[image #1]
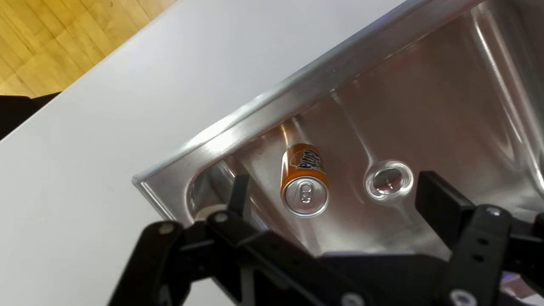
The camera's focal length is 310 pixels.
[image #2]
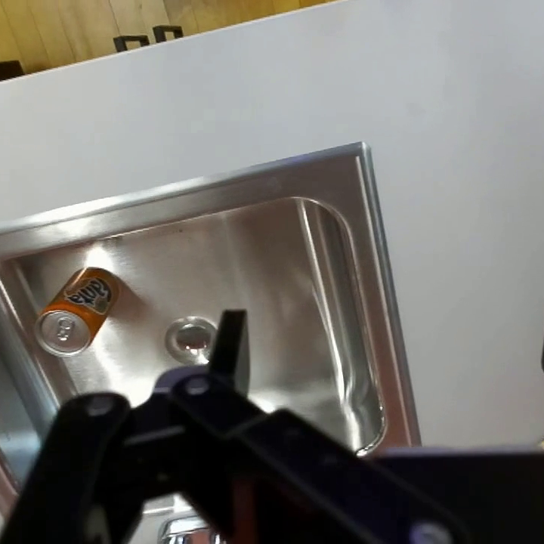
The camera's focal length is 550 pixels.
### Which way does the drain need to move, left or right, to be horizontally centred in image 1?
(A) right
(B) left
B

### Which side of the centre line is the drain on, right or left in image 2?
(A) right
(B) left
B

